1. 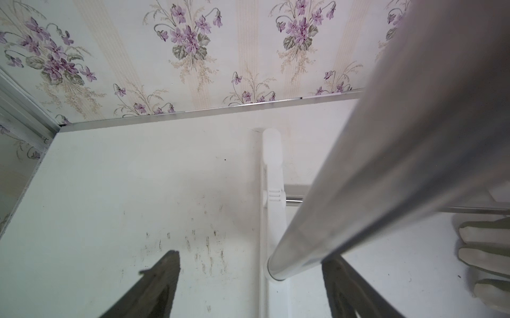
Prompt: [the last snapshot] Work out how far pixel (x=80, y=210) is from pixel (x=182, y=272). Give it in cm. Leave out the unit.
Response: 18.4

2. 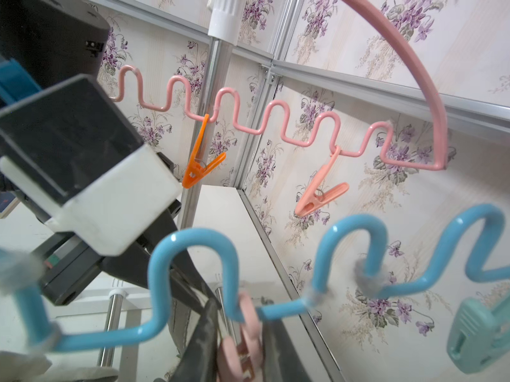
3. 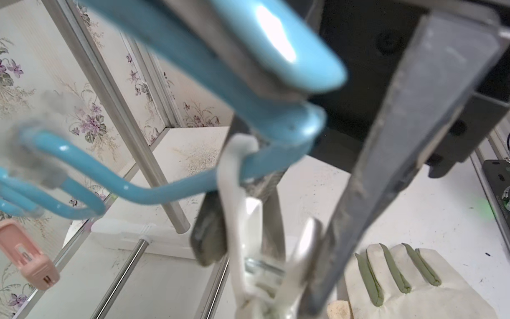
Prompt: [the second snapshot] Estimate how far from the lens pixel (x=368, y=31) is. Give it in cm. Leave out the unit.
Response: 41.2

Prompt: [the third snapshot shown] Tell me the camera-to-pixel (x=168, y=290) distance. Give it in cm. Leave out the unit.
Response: 42.4

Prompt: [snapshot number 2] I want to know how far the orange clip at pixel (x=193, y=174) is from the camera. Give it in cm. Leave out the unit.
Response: 23.8

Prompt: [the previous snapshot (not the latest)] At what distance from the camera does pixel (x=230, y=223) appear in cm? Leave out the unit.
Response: 58.7

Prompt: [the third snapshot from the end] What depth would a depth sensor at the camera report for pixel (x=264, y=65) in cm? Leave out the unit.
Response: 37.6

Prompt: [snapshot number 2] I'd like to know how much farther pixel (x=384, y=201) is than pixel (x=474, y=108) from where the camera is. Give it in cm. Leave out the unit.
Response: 12.6

